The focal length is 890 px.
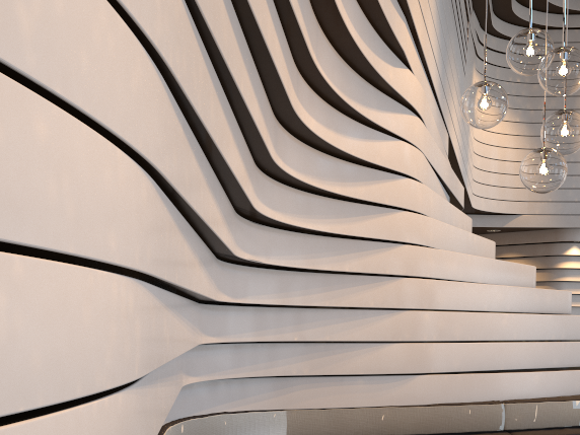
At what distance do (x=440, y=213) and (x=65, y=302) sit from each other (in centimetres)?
479

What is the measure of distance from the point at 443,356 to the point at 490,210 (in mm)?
7642

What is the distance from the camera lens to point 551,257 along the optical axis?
43.3 feet

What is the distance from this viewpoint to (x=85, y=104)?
113 centimetres

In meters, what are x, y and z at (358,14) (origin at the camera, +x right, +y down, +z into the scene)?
(0.28, -0.83, 3.92)

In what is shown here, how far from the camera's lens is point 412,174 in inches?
198

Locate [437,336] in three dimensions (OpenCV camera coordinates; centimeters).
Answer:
(84, 68, 514)

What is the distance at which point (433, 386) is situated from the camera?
5065mm

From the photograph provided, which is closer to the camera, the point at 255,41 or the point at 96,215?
the point at 96,215

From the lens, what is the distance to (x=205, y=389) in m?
4.23

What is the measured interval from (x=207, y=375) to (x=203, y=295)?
51.5 inches

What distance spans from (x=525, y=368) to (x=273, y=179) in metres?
2.64

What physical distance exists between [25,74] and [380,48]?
11.6ft

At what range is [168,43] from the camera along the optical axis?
1.58 meters

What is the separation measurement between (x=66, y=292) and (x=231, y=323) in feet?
10.1

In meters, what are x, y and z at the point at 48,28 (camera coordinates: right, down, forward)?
(-0.27, -0.21, 1.02)

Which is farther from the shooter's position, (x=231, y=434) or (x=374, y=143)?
(x=374, y=143)

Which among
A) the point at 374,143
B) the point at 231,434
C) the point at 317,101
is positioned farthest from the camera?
the point at 374,143

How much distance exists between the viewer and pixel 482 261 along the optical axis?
5.84 metres

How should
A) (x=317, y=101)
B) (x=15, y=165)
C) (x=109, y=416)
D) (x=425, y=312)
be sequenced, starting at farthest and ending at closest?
(x=425, y=312) > (x=317, y=101) > (x=109, y=416) > (x=15, y=165)

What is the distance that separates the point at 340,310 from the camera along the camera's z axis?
4.71m

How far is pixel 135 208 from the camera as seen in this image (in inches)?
55.2
